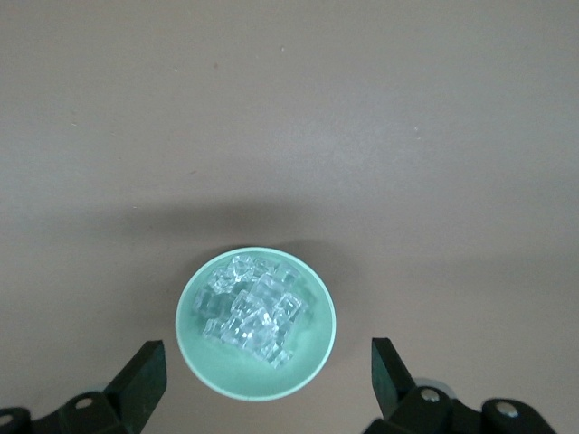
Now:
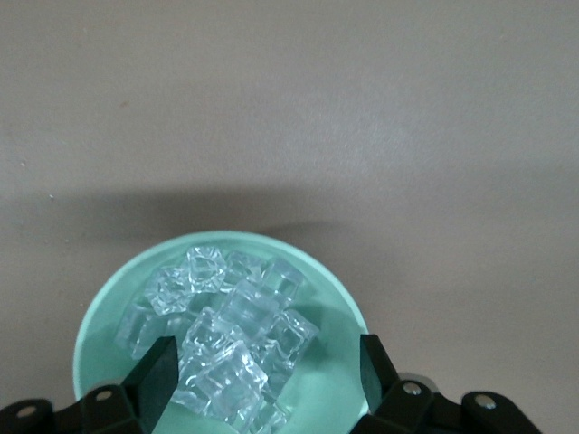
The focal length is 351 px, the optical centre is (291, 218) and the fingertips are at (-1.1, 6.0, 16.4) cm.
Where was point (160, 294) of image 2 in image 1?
[217, 282]
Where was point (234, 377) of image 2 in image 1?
[259, 326]
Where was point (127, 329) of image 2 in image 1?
[198, 302]
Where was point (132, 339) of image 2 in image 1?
[202, 307]
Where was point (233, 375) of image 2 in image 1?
[259, 325]
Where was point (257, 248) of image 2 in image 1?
[271, 256]
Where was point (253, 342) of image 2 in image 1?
[270, 308]
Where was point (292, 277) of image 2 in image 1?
[292, 272]
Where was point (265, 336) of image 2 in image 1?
[277, 306]
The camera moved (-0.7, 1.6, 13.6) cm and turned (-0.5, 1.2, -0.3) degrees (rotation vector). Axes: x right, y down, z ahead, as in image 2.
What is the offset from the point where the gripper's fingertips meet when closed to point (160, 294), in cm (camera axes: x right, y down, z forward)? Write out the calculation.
Match in image 1: (217, 282)
Lens distortion: small
Without the rotation = (217, 282) rotated by (0.5, -1.2, 0.3) degrees = (209, 279)
Disparity in x = 209 - 160 = 49 px
Pixels from centre = 209 - 291 = -82 px
Depth = (focal length * move right - pixels from centre * move ahead) / disparity = (351 * (-0.7) - (-82) * 13.6) / 49 = (-245.7 - (-1115.2)) / 49 = 869.5 / 49 = 17.7 cm
Right of the camera = (x - centre x) * depth / focal length = (160 - 291) * 17.7 / 351 = -6.6 cm
Down from the camera = (y - centre y) * depth / focal length = (294 - 218) * 17.7 / 351 = 3.8 cm
Offset = (right, down, depth) - fingertips = (-6.6, 3.8, 17.7) - (-1.1, 6.0, 16.4) = (-5.5, -2.2, 1.3) cm
Between the fingers? no
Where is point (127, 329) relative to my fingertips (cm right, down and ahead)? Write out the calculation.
Match in image 1: (198, 302)
Lens distortion: small
Without the rotation = (198, 302) rotated by (0.5, -1.2, 0.3) degrees = (190, 299)
Disparity in x = 190 - 127 = 63 px
Pixels from centre = 190 - 291 = -101 px
Depth = (focal length * move right - pixels from centre * move ahead) / disparity = (351 * (-0.7) - (-101) * 13.6) / 63 = (-245.7 - (-1373.6)) / 63 = 1127.9 / 63 = 17.9 cm
Right of the camera = (x - centre x) * depth / focal length = (127 - 291) * 17.9 / 351 = -8.4 cm
Down from the camera = (y - centre y) * depth / focal length = (329 - 218) * 17.9 / 351 = 5.7 cm
Offset = (right, down, depth) - fingertips = (-8.4, 5.7, 17.9) - (-1.1, 6.0, 16.4) = (-7.3, -0.3, 1.5) cm
Between the fingers? no
